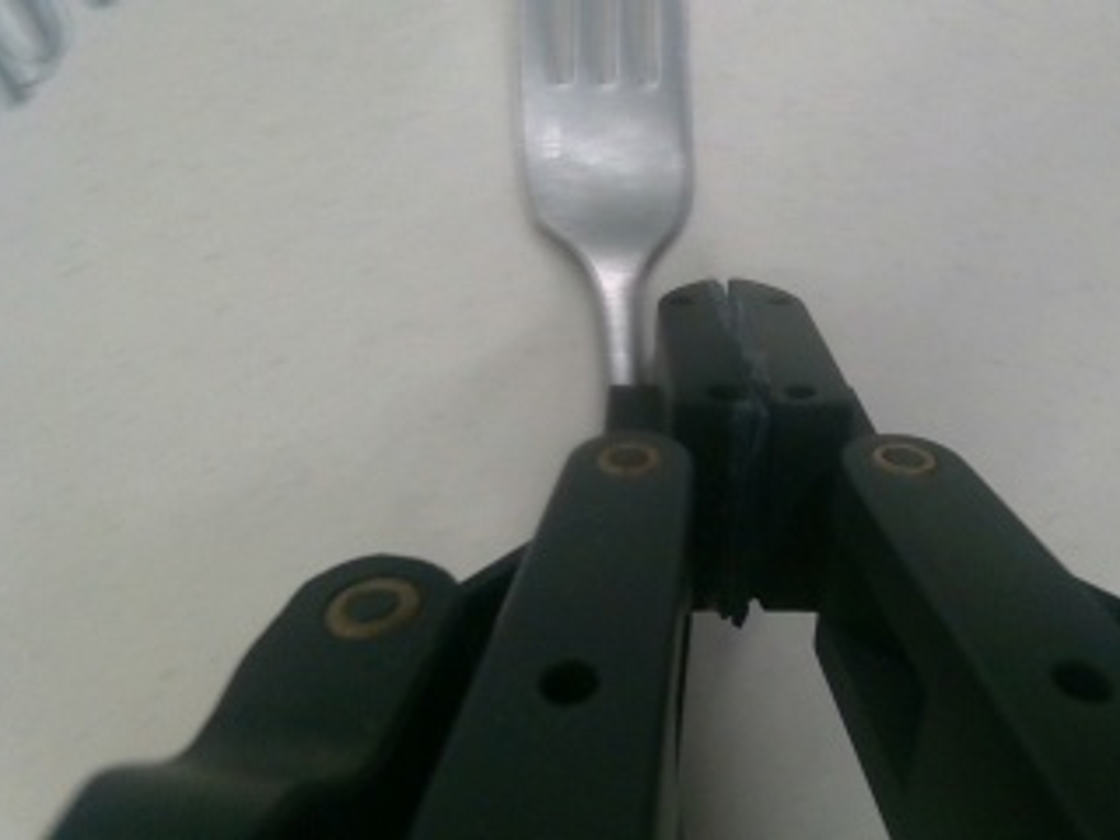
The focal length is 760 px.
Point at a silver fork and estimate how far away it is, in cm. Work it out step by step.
Location: (607, 159)
Edge pixels: (531, 194), (692, 188)
Size in pixels = sqrt((692 - 531)^2 + (194 - 188)^2) = 161 px
Actual size: about 2.3 cm
Depth = focal length * actual size / size in pixels = 760 * 2.3 / 161 = 10.9 cm
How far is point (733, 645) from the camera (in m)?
0.112
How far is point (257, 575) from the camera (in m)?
0.099
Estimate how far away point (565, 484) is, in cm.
7.7
